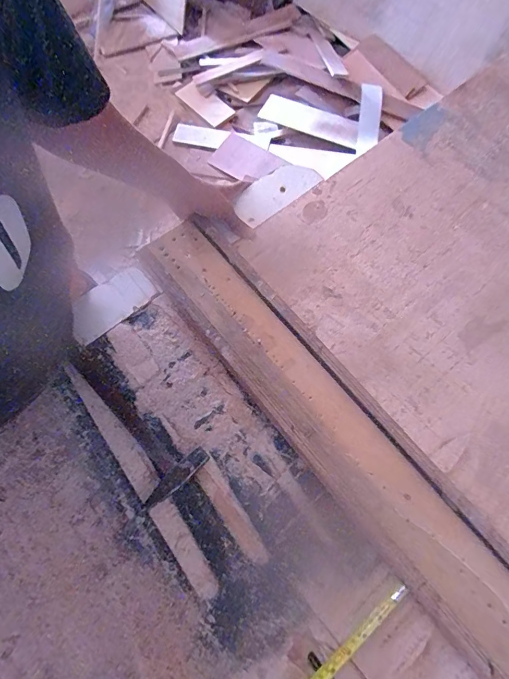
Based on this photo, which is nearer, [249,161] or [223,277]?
[223,277]

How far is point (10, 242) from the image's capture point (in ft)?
0.89

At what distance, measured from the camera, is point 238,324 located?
57.0 centimetres

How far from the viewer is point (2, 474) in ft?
1.66

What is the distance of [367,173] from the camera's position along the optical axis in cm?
68.6

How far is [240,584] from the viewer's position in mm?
472

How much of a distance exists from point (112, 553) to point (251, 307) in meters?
0.36

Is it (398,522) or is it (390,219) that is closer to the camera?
(398,522)

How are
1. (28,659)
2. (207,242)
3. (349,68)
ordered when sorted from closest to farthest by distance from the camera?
1. (28,659)
2. (207,242)
3. (349,68)

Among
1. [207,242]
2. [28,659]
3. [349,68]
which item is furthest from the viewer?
[349,68]

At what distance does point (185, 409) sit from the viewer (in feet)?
1.79

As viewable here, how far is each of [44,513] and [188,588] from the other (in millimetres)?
202

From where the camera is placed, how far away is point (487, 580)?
45.6cm

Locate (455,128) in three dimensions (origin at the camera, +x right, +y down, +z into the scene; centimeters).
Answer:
(36.7, -38.7, 72.0)

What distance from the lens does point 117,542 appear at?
19.05 inches

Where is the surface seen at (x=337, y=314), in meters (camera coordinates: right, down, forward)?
(0.126, -0.038, 0.598)

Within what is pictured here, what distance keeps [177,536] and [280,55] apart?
1772mm

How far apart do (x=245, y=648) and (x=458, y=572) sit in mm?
261

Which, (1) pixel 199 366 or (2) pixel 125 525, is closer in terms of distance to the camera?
(2) pixel 125 525

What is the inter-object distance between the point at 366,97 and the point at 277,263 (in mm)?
1224

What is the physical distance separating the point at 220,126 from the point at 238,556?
1636 millimetres

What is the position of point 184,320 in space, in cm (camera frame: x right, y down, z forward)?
(-10.4, -2.8, 58.5)

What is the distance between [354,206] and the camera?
0.67 metres
